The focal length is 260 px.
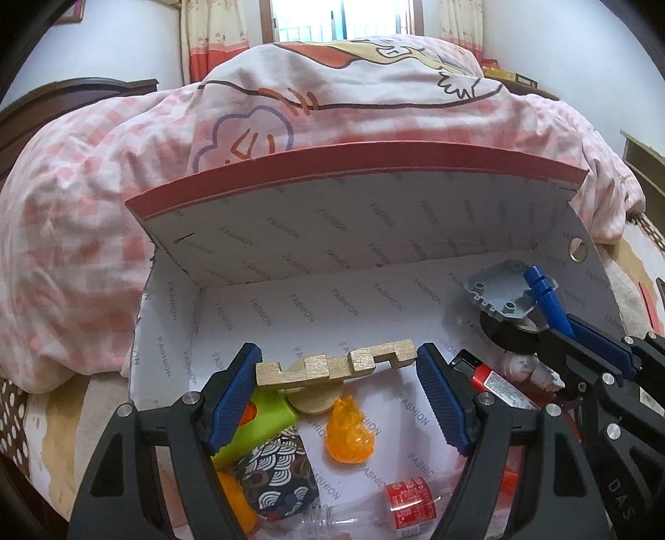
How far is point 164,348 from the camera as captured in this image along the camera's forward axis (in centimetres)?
11.3

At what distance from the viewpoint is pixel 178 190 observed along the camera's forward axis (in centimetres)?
9.2

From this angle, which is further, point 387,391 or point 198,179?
point 387,391

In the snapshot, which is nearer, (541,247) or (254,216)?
(254,216)

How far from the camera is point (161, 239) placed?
115 millimetres

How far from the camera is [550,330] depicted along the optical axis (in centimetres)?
9.0

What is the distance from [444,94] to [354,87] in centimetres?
6.7

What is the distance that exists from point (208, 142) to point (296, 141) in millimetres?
59

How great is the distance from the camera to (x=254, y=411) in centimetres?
10.8

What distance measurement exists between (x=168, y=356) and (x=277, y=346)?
66 millimetres

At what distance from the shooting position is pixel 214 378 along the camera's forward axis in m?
0.084

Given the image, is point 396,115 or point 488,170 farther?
point 396,115

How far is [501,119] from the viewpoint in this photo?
0.448 feet

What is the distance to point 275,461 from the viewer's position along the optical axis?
85mm

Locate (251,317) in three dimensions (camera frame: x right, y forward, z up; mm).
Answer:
(-54, 151, -24)

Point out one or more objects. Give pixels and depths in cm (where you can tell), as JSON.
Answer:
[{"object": "red-labelled bottle", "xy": [407, 502]}, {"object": "green toy", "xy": [266, 420], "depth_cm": 10.4}, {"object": "white cardboard box", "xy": [332, 232], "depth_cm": 13.7}, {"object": "patterned pouch", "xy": [278, 477], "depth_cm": 7.8}]

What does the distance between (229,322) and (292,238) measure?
68mm

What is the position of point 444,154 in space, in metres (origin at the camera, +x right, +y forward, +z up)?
(0.047, 0.096, 0.055)
